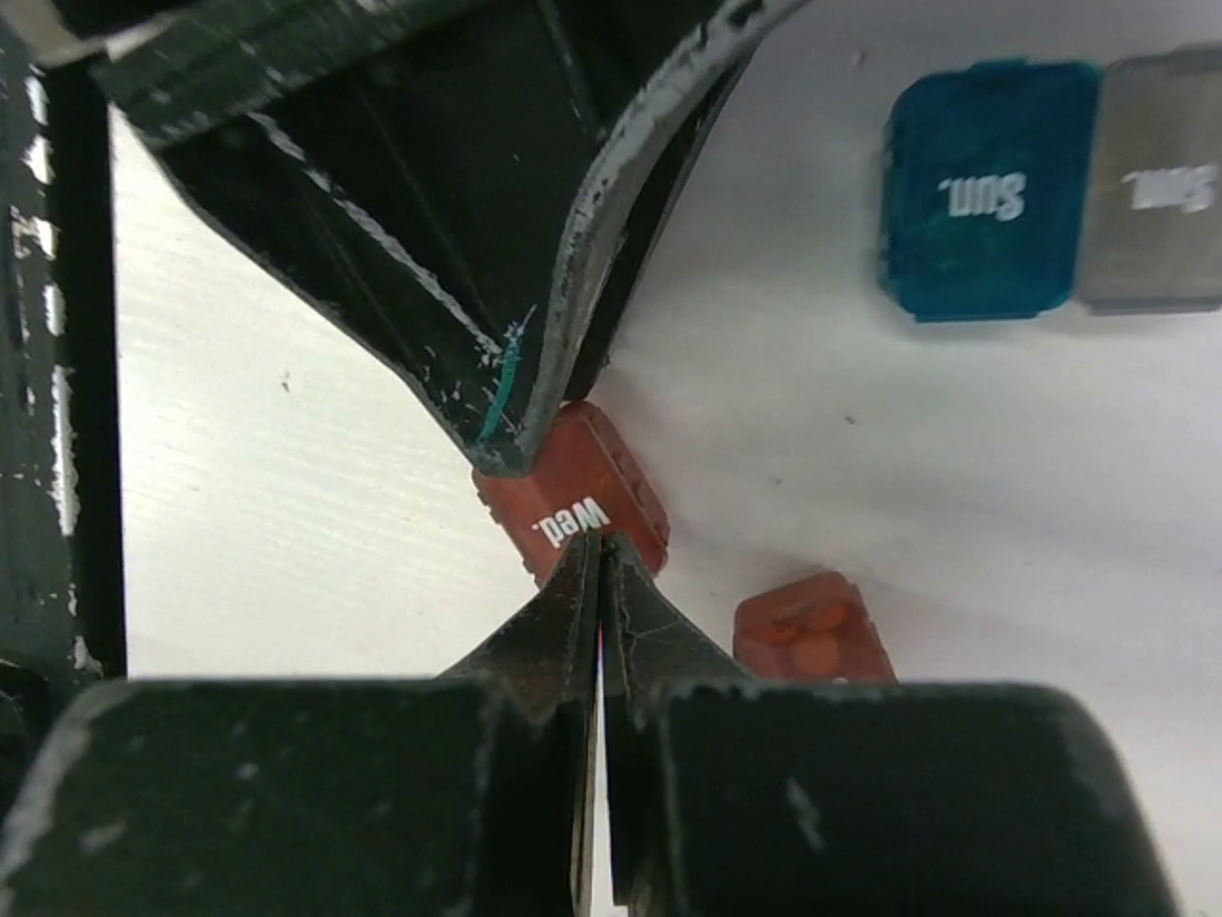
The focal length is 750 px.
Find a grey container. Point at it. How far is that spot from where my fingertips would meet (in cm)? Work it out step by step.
Where the fingertips would meet: at (601, 545), depth ≈ 14.9 cm
Grey container: at (1152, 230), depth ≈ 11.8 cm
Ahead = object depth − fingertip depth = 11.8 − 14.9 = -3.1 cm
Right of the fingertips ≈ 8.9 cm
Down from the fingertips ≈ -5.4 cm
Straight-line distance = √(ahead² + right² + down²) = √((-3.1)² + 8.9² + (-5.4)²) = 10.9 cm
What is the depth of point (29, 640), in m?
0.214
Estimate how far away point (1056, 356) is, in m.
0.148
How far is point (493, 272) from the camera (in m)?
0.104
